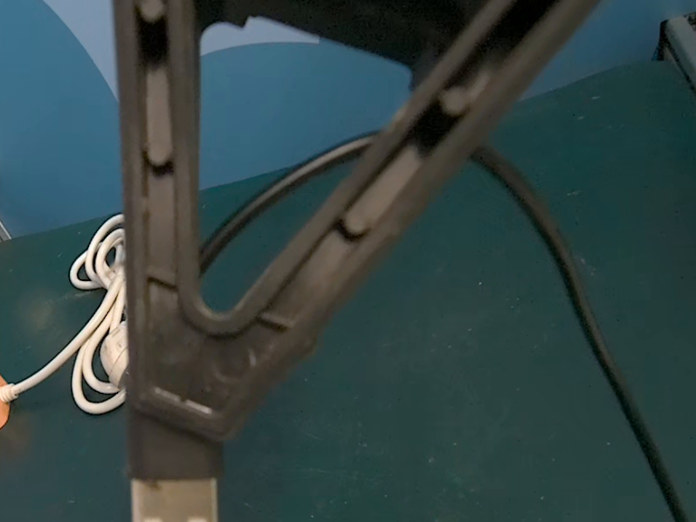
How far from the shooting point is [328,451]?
0.314 metres

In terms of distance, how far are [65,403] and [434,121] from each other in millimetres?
388

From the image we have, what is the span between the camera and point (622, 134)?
18.27 inches

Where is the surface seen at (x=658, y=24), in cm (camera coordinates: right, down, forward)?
(20.9, -15.6, 54.4)

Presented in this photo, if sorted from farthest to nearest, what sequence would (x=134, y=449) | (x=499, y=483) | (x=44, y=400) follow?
(x=44, y=400) > (x=499, y=483) > (x=134, y=449)

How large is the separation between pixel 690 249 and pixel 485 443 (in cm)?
15.2

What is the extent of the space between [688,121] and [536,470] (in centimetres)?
26.2

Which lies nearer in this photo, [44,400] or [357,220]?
[357,220]

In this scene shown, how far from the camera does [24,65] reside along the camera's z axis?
0.558 metres

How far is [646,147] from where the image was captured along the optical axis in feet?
1.467

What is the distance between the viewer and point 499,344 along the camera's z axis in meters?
0.350

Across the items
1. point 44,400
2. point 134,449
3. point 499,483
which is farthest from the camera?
point 44,400

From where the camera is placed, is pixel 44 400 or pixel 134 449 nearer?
pixel 134 449

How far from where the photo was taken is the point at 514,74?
0.226 feet

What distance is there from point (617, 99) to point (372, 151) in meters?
0.469

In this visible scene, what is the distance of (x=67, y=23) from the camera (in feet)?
1.755

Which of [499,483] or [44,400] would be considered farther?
[44,400]

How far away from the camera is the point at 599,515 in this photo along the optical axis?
0.272m

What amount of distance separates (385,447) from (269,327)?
256 mm

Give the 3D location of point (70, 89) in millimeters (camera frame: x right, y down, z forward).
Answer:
(-282, -168, 570)

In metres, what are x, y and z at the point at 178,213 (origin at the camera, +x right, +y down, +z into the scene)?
(-0.020, -0.005, 0.068)

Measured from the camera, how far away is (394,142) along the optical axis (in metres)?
0.067
